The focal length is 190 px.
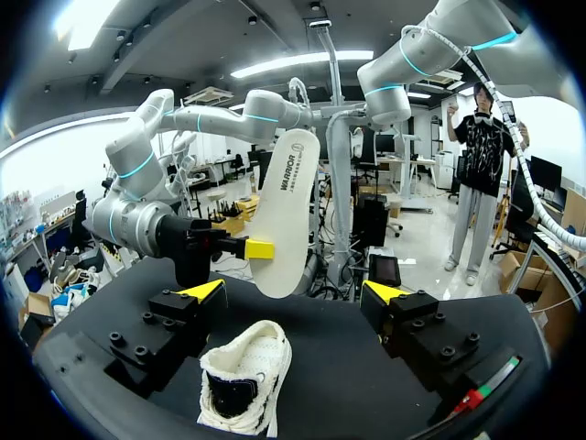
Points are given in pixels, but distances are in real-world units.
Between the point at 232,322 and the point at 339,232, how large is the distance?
0.882 m

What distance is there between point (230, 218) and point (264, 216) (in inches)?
86.50

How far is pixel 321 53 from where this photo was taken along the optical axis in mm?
2157

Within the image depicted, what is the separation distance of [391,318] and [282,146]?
257mm

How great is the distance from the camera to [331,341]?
10.69 inches

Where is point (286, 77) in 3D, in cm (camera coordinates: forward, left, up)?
(395.6, 21.6, 343.2)

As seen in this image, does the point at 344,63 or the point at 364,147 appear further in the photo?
the point at 344,63

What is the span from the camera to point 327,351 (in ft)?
0.832

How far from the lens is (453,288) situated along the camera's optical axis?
3.692 feet

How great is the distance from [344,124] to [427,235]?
1.958m

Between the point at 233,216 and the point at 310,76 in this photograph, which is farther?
the point at 310,76

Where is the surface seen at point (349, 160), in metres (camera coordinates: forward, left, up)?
(0.966, -0.287, 0.285)

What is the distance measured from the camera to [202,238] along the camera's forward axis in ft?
0.803

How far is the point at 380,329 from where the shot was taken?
7.5 centimetres

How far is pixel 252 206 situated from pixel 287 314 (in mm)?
2587

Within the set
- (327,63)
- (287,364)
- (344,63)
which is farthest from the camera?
(327,63)

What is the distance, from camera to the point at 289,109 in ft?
2.211

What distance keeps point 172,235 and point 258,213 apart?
138 mm

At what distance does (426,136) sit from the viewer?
4498mm

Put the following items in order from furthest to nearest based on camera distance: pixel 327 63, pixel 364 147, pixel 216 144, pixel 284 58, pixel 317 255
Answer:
pixel 216 144, pixel 327 63, pixel 284 58, pixel 317 255, pixel 364 147

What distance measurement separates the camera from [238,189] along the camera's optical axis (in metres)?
4.939

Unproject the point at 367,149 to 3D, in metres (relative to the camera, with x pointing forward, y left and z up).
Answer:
(0.999, -0.411, 0.368)
